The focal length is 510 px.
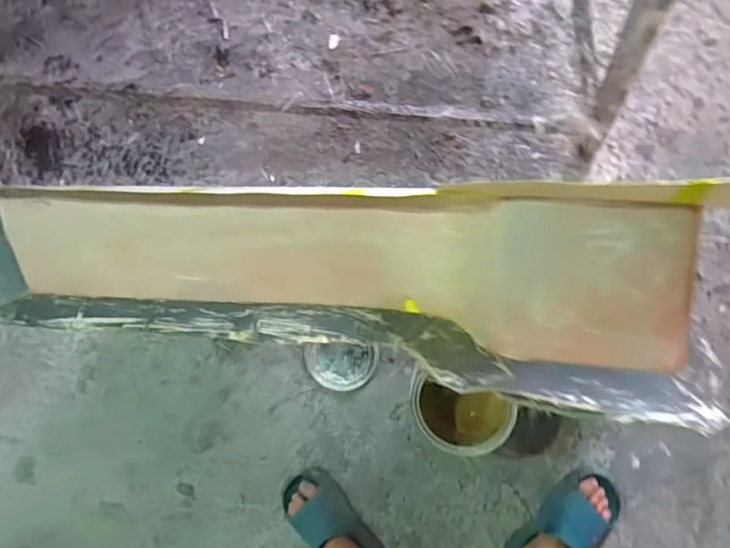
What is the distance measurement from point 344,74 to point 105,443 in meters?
0.985

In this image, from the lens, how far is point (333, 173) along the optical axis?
3.340ft

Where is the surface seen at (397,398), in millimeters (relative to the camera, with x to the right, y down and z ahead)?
(67, 246, 1015)

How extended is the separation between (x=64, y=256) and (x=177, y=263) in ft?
0.508

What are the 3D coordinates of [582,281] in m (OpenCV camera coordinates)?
(0.168, 0.006, 0.382)

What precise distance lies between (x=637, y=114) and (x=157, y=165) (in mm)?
972

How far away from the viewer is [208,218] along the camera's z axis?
2.027 feet

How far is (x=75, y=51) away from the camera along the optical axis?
1.196 m

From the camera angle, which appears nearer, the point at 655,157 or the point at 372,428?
the point at 655,157

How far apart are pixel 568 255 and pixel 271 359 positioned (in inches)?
32.06

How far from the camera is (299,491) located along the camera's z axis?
1032 mm

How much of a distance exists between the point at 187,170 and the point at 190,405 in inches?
19.90

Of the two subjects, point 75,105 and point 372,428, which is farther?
point 75,105

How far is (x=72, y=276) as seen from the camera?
681 mm

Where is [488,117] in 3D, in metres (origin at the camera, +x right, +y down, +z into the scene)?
(0.193, -0.244, 0.785)

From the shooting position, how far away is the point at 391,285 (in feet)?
1.888

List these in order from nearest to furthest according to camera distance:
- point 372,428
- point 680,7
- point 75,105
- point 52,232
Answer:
point 52,232 < point 680,7 < point 372,428 < point 75,105

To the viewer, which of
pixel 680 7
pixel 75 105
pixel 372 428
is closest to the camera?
pixel 680 7

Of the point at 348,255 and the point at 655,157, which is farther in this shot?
the point at 655,157

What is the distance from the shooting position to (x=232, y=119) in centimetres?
109.0

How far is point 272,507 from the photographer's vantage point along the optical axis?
1106mm

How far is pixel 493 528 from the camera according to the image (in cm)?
97.1

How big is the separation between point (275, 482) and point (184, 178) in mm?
674
